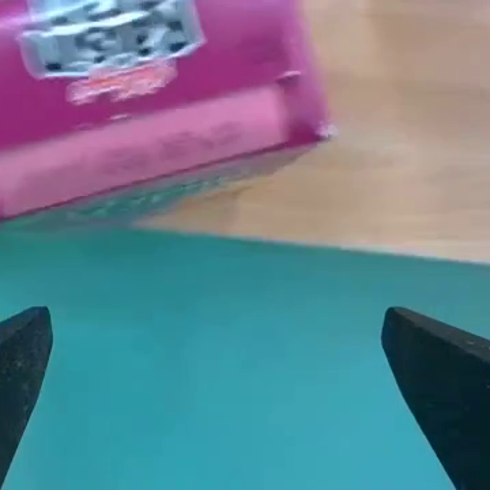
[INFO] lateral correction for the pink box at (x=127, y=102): left
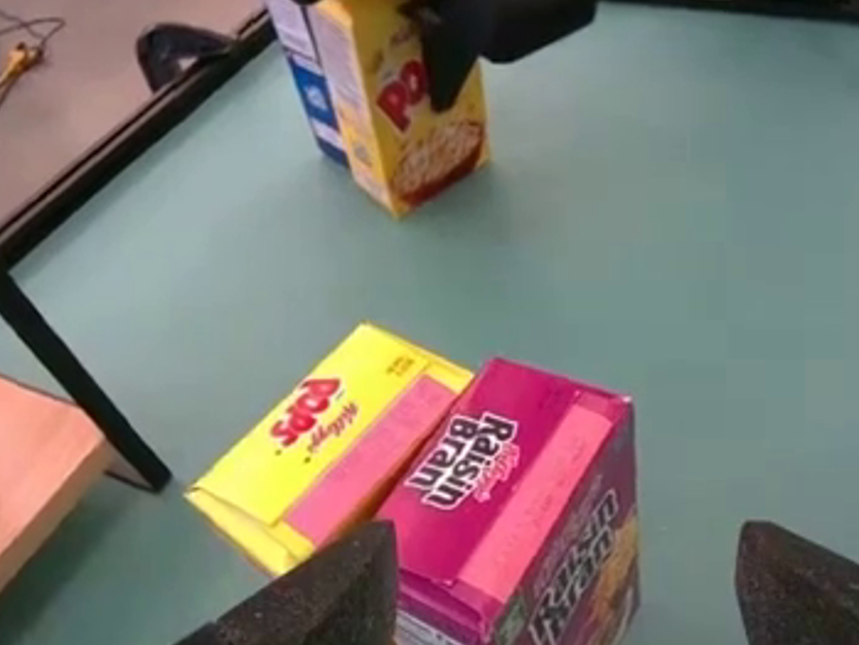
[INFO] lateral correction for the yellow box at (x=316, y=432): left
